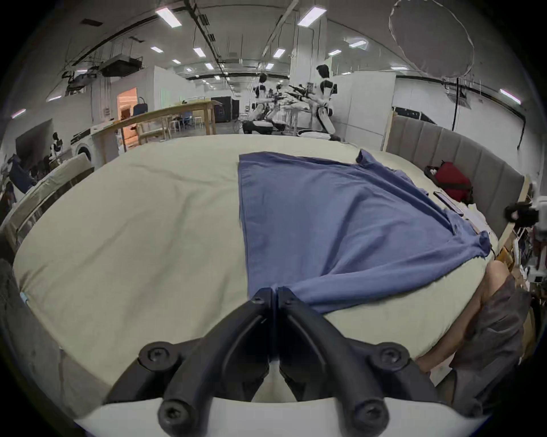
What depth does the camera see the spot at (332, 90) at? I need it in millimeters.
Its depth is about 1823 mm.
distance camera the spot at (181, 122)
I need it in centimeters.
I'd say 468.2 cm.
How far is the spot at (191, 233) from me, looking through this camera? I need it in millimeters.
About 191 mm.
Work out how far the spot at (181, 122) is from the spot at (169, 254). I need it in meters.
Close to 6.672 m.
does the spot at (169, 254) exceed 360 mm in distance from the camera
No
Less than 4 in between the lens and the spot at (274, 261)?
No
